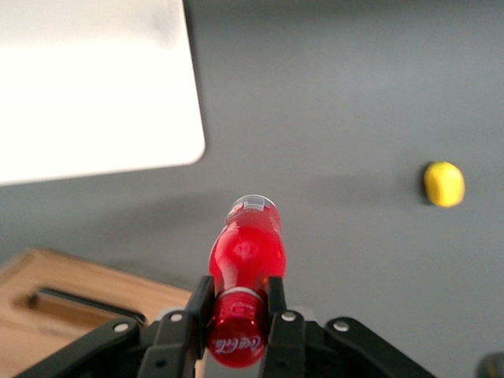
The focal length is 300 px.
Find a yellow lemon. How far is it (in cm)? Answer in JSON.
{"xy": [444, 183], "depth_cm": 49.7}
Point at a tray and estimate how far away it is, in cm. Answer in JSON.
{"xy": [94, 87], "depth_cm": 45.8}
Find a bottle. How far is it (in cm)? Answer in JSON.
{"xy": [246, 250], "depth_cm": 16.7}
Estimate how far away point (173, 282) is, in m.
0.57
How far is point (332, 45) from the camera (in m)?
0.46
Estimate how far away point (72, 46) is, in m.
0.44
